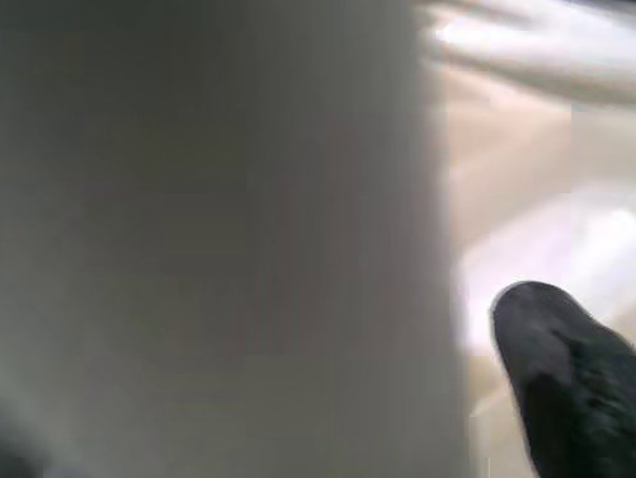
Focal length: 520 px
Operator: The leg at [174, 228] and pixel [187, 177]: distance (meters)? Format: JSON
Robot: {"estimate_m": 0.008}
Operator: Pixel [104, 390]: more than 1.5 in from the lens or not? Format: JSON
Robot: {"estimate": true}
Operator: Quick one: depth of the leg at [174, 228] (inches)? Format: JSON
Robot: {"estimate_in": 3.1}
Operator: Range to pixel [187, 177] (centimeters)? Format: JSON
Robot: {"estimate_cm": 7.8}
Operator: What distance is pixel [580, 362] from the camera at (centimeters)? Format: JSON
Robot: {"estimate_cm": 6.9}
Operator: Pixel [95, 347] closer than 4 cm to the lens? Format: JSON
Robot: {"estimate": false}
